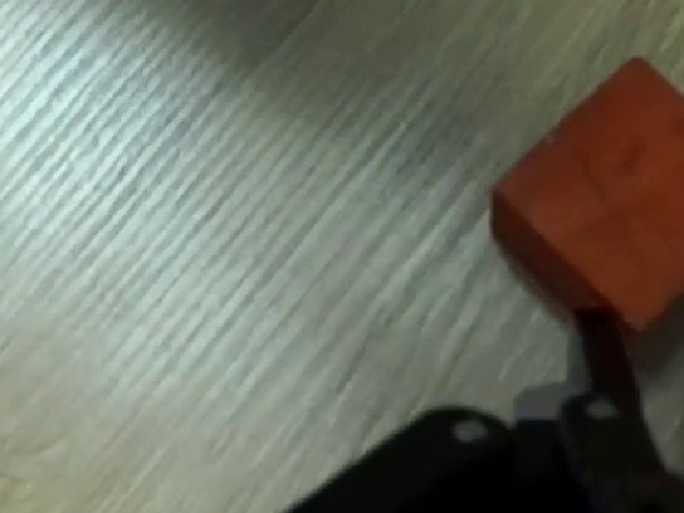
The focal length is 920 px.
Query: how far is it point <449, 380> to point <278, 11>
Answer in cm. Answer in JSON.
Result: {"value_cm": 9.6}
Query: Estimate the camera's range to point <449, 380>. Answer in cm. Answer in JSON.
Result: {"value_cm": 20.1}
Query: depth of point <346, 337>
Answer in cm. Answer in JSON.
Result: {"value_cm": 20.6}
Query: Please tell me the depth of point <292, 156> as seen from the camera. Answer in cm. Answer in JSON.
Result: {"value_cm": 21.7}
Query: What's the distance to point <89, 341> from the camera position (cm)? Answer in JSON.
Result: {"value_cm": 21.4}
